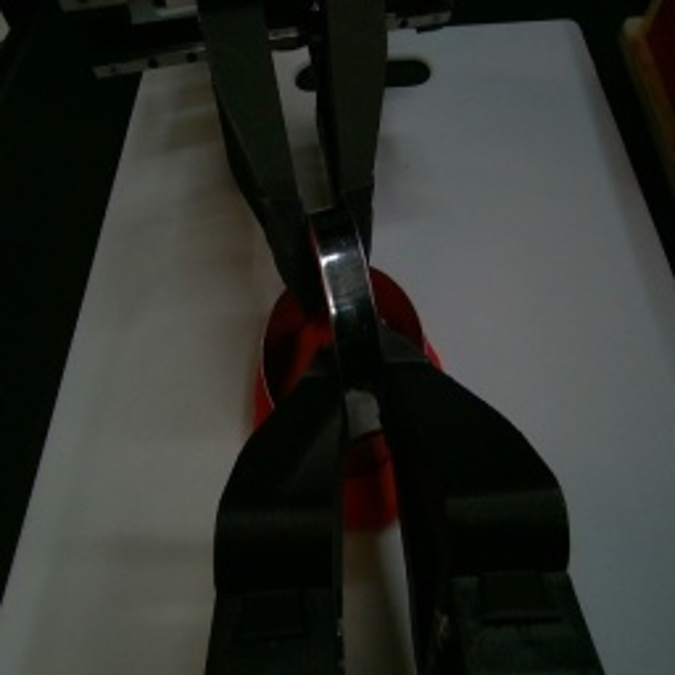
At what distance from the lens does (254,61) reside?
0.149 meters

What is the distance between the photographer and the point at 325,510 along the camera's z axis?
0.073 meters

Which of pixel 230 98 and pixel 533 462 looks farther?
pixel 230 98

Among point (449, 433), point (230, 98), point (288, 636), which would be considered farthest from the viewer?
point (230, 98)

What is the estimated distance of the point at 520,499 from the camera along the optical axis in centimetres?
7.2

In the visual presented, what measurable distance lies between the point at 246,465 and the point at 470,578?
0.147ft

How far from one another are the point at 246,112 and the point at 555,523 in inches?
5.24

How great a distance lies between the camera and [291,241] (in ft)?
0.486

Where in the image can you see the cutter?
(336, 264)

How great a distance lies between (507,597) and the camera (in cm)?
6.8

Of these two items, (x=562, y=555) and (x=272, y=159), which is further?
(x=272, y=159)

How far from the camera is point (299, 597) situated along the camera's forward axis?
0.229 feet

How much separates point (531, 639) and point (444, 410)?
4.4 cm

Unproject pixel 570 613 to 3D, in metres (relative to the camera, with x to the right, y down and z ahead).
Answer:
(0.038, 0.033, 0.066)

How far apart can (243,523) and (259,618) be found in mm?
12

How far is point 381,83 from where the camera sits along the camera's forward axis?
157 mm

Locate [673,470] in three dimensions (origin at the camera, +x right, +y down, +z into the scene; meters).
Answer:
(0.152, 0.044, 0.183)

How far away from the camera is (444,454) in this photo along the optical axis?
8.4 cm
